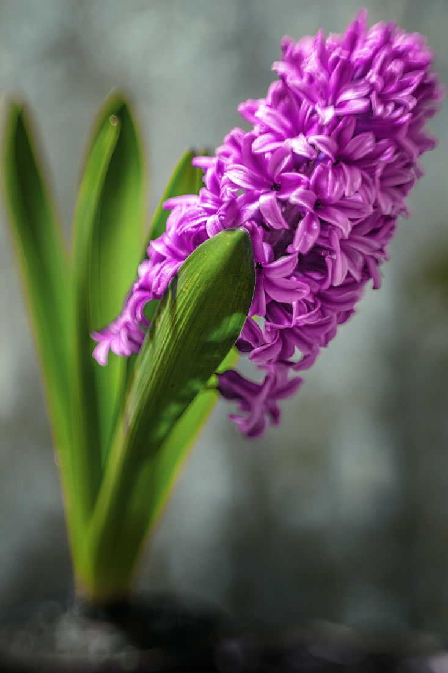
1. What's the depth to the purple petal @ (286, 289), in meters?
0.258 meters
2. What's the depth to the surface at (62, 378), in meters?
0.358 meters
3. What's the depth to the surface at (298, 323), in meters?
0.266 meters
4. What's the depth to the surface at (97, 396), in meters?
0.350 meters
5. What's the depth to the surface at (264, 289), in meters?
0.261 meters
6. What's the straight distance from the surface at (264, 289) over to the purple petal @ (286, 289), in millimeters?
7 millimeters
